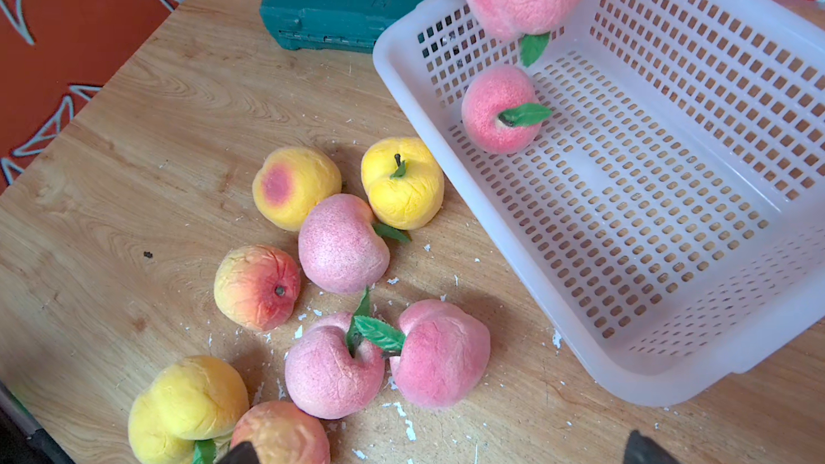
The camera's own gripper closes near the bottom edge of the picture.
The along-axis distance from the fingertips to the pink peach seen at <333, 380> works out to 13.5 cm.
For the fingertips to be even with the basket seen at <735, 170>, the arm must advance 26.6 cm.
With the gripper as reference, the pink peach seen at <333, 380> sits to the left.
